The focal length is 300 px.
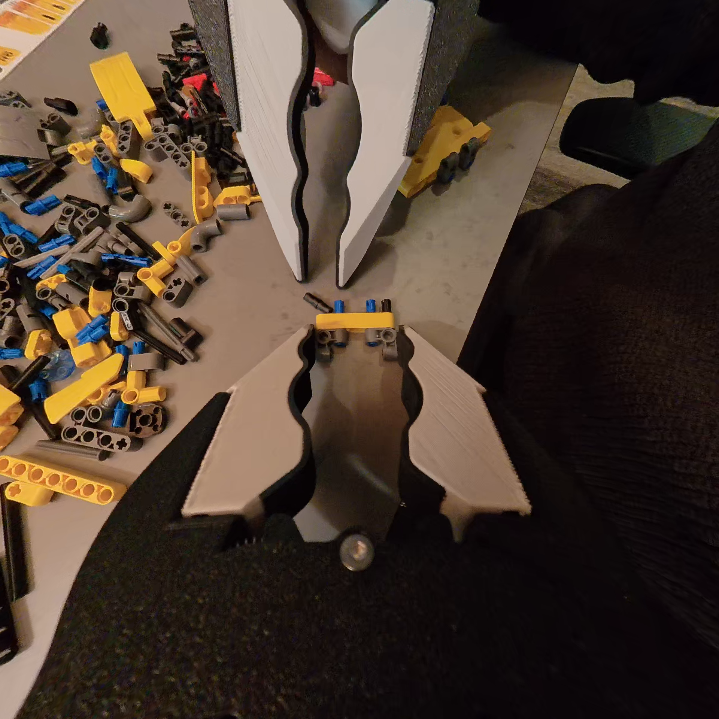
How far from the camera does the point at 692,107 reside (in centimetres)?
119.9

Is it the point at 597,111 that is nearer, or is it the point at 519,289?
the point at 519,289

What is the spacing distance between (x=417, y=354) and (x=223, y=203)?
0.474ft

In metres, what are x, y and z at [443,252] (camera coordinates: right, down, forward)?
(0.047, -0.060, 0.169)

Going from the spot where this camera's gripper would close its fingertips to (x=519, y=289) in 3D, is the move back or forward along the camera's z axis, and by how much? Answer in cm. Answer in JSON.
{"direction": "forward", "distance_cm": 12.4}

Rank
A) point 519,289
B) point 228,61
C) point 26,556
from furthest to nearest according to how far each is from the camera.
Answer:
point 519,289
point 26,556
point 228,61

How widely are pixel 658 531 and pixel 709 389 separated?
0.217 ft

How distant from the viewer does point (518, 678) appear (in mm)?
39

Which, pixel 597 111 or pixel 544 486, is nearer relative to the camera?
pixel 544 486

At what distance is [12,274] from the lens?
6.08 inches

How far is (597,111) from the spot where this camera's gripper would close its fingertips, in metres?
0.375

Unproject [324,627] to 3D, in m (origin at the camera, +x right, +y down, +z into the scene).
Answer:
(-0.005, 0.039, 0.043)

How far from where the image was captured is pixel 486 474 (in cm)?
6.9

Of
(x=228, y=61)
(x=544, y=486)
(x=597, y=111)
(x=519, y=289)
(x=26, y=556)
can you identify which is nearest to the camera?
(x=544, y=486)

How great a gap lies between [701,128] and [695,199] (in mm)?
248

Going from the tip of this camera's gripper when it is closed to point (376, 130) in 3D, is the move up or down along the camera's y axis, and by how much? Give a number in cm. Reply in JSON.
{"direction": "up", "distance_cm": 7.2}

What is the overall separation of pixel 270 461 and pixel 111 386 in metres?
0.118

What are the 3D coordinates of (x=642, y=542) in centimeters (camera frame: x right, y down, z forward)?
(13.1, 8.5, 14.0)

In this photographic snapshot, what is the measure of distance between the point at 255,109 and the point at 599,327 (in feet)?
0.684

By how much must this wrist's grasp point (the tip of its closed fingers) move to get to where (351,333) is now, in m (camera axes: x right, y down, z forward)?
(-0.004, 0.001, 0.004)

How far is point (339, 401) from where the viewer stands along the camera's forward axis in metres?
0.148

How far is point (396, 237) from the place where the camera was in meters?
0.172

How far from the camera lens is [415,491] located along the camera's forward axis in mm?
73

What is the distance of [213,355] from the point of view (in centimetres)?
15.3

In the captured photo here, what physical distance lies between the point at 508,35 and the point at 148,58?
0.822 ft

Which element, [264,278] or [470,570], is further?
[264,278]

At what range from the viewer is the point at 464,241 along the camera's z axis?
0.171m
